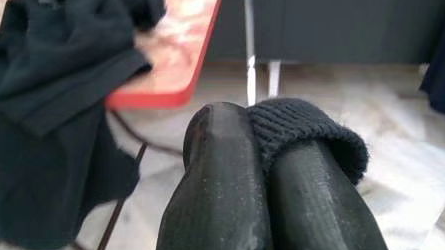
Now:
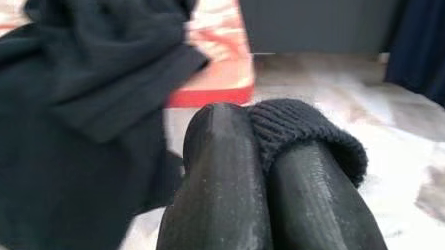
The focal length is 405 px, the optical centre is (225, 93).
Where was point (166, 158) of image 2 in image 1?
[115, 155]
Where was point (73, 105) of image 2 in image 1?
[11, 101]
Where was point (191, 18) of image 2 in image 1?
[158, 25]
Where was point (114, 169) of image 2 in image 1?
[55, 161]
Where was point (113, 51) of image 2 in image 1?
[51, 54]
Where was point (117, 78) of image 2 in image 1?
[53, 78]
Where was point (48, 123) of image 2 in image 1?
out of view
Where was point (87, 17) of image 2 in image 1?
[38, 23]
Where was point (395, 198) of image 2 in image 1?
[415, 217]
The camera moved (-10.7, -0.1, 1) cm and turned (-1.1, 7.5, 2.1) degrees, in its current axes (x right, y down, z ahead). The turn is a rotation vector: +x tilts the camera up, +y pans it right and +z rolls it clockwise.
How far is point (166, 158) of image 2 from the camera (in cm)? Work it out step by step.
Same point in image 1: (115, 155)
Lens distortion: small
With the camera's turn undone = (115, 155) rotated by (1.1, -7.5, -2.1) degrees = (58, 155)
Disparity in x = 58 - 166 = -108 px
Pixels from centre = 58 - 225 = -167 px
Depth = (focal length * move right - pixels from centre * move ahead) / disparity = (405 * (-10.7) - (-167) * 1) / (-108) = (-4333.5 - (-167)) / (-108) = -4166.5 / (-108) = 38.6 cm
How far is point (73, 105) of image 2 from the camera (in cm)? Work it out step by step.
Same point in image 1: (11, 101)
Lens distortion: small
With the camera's turn undone = (11, 101) rotated by (1.1, -7.5, -2.1) degrees = (-62, 103)
Disparity in x = -62 - 73 = -135 px
Pixels from centre = -62 - 225 = -287 px
Depth = (focal length * move right - pixels from centre * move ahead) / disparity = (405 * (-10.7) - (-287) * 1) / (-135) = (-4333.5 - (-287)) / (-135) = -4046.5 / (-135) = 30.0 cm
